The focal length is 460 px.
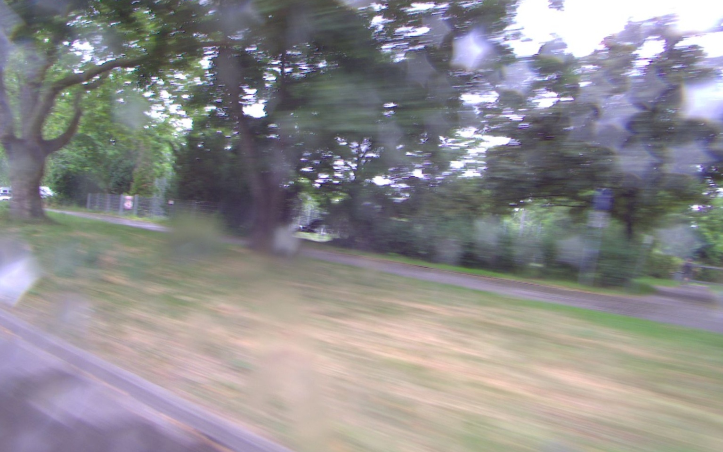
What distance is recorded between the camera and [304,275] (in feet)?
29.3

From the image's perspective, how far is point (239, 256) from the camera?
33.5ft

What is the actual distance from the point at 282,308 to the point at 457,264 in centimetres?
1073

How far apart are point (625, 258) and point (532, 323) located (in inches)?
346

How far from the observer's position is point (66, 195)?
39.4m

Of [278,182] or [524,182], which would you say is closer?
[278,182]

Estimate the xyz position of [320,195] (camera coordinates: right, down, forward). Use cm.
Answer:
(-220, -156, 2487)

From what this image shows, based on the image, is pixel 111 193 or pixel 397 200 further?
pixel 111 193

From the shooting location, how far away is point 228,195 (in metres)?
22.4

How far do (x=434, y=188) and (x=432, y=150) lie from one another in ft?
45.6

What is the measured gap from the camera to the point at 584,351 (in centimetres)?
521

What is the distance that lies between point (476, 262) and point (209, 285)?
10498 mm

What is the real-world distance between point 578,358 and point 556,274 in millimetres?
10334

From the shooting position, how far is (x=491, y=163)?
1804 cm

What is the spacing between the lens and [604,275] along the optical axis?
45.2ft

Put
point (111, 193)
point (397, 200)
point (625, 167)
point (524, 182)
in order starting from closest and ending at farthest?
point (625, 167)
point (524, 182)
point (397, 200)
point (111, 193)

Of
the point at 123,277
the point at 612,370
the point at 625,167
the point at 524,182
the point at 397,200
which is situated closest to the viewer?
the point at 612,370

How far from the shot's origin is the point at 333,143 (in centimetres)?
768

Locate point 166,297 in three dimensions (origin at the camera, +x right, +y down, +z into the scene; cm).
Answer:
(-291, 102, 676)

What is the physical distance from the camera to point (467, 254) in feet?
53.1

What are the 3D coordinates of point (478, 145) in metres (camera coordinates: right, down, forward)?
(1.54, -1.02, 6.25)

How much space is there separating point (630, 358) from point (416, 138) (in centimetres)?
340

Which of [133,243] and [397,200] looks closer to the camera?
[133,243]
